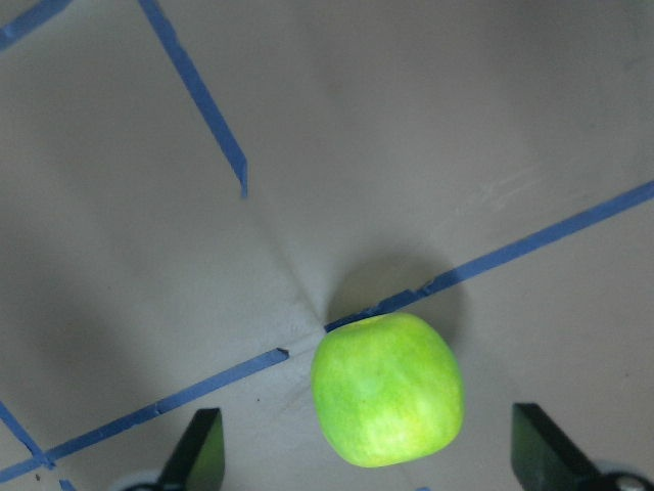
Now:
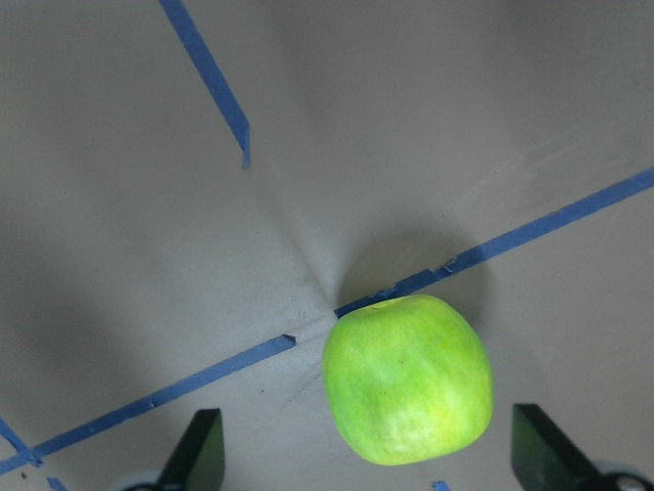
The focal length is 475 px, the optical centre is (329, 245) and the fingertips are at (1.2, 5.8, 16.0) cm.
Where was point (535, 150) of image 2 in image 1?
[504, 184]
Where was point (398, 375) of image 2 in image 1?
[375, 385]
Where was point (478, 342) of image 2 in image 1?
[450, 356]
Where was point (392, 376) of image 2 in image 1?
[370, 386]
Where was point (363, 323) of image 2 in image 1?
[345, 339]
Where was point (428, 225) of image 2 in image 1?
[408, 250]
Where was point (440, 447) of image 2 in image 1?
[413, 451]
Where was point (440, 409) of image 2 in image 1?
[413, 416]
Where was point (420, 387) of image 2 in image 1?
[395, 396]
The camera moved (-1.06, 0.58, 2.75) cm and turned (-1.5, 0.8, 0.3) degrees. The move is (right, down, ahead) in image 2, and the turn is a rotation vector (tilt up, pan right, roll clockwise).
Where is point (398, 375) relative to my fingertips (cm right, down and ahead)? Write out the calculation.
In image 1: (375, 385)
Lens distortion: small
Corrected for the turn = (375, 385) rotated by (1.5, -0.8, -0.3) degrees = (369, 371)
Disparity in x = 369 − 398 = -29 px
Pixels from centre = 369 − 329 = 40 px
Depth = (focal length × move right − pixels from centre × move ahead) / disparity = (475 × (-1.06) − 40 × 2.75) / (-29) = (-503.5 − 110) / (-29) = -613.5 / (-29) = 21.2 cm
Right of the camera = (x − centre x) × depth / focal length = (398 − 329) × 21.2 / 475 = 3.1 cm
Down from the camera = (y − centre y) × depth / focal length = (375 − 245) × 21.2 / 475 = 5.8 cm
Offset = (right, down, depth) − fingertips = (3.1, 5.8, 21.2) − (1.2, 5.8, 16.0) = (1.9, 0.0, 5.2) cm
If I closed now, would that point be between the fingertips? no
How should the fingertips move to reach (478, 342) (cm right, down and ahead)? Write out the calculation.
In image 1: (450, 356)
Lens distortion: small
Corrected for the turn = (450, 356) rotated by (1.5, -0.8, -0.3) degrees = (443, 342)
Disparity in x = 443 − 478 = -35 px
Pixels from centre = 443 − 329 = 114 px
Depth = (focal length × move right − pixels from centre × move ahead) / disparity = (475 × (-1.06) − 114 × 2.75) / (-35) = (-503.5 − 313.5) / (-35) = -817 / (-35) = 23.3 cm
Right of the camera = (x − centre x) × depth / focal length = (478 − 329) × 23.3 / 475 = 7.3 cm
Down from the camera = (y − centre y) × depth / focal length = (342 − 245) × 23.3 / 475 = 4.8 cm
Offset = (right, down, depth) − fingertips = (7.3, 4.8, 23.3) − (1.2, 5.8, 16.0) = (6.1, -1.0, 7.3) cm
If I closed now, would that point be between the fingertips? no
